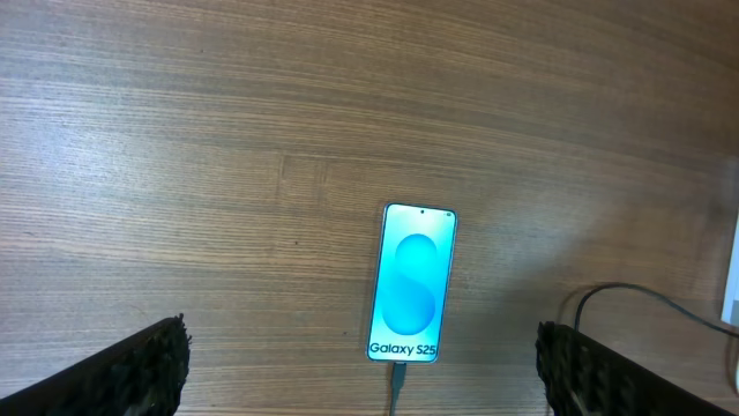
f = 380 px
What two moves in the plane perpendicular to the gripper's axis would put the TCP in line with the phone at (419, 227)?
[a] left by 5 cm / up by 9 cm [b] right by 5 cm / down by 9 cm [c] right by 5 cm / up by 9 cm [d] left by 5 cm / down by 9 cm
b
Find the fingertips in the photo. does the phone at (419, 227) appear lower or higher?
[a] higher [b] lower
a
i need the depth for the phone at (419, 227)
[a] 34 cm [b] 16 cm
a
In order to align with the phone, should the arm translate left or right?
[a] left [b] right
b
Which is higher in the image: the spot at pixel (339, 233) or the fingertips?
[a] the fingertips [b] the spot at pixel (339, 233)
b
